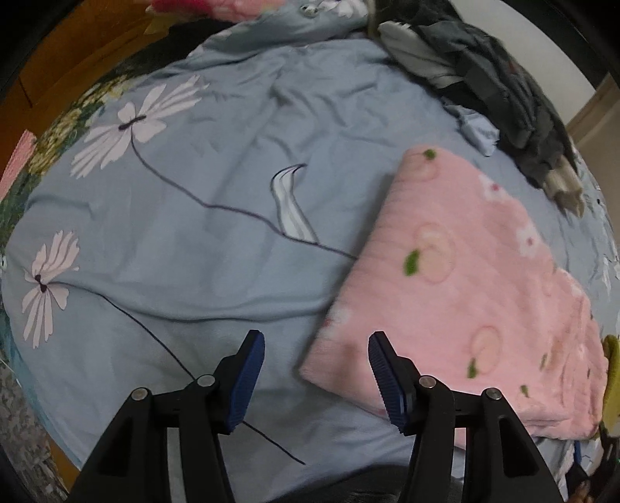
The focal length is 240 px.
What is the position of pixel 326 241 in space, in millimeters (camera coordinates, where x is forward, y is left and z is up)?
(198, -12, 23)

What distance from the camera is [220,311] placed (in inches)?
7.04

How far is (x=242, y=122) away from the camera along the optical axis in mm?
255

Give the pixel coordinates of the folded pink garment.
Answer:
(465, 294)

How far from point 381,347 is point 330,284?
0.313 ft

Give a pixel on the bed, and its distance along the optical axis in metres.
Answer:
[202, 271], 0.196 metres

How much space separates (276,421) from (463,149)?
41.7 centimetres

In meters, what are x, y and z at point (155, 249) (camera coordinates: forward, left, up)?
(0.201, 0.156, 0.020)

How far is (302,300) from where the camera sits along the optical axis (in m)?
0.18

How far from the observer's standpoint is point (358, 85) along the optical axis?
279 mm

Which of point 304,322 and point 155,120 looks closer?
point 304,322

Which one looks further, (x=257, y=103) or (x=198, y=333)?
(x=257, y=103)

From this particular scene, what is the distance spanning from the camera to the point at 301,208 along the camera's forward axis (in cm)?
20.6

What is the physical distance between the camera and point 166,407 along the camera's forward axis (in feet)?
0.20

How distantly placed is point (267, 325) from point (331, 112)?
0.852 feet

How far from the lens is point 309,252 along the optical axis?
195mm

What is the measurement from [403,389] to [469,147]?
381 millimetres

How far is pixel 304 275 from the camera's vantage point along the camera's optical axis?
0.19 meters

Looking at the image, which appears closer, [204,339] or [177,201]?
[204,339]
